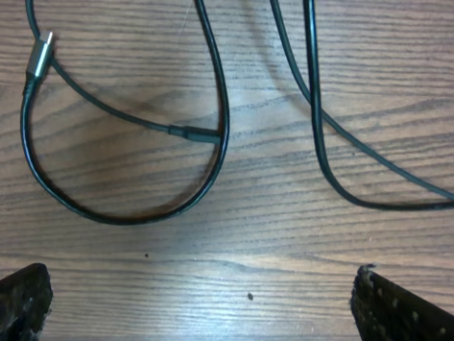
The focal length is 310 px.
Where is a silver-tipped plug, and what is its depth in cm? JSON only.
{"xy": [43, 44], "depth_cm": 18.9}
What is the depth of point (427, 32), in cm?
20.7
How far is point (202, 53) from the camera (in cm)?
20.5
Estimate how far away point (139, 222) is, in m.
0.225
